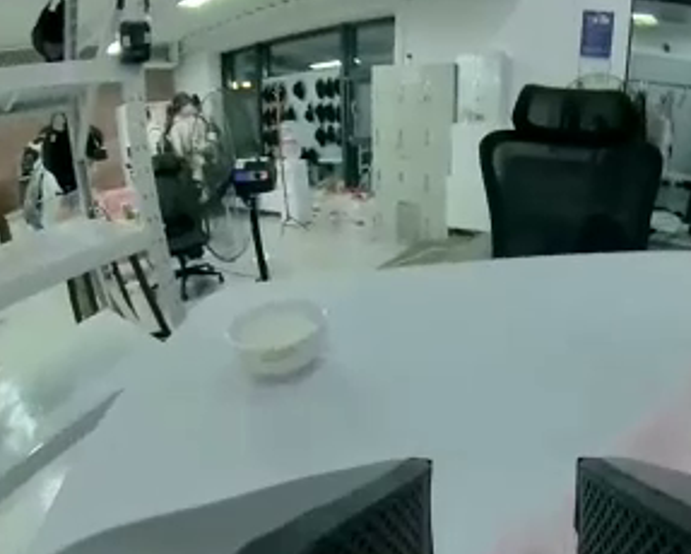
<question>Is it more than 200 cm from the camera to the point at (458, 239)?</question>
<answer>yep</answer>
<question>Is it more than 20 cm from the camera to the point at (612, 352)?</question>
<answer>yep</answer>
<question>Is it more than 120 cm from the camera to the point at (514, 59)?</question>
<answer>yep</answer>
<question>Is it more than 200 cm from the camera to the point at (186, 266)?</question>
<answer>yep</answer>
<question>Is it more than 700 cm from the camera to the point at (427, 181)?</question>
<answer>nope</answer>
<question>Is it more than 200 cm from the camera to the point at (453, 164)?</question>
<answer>yep</answer>
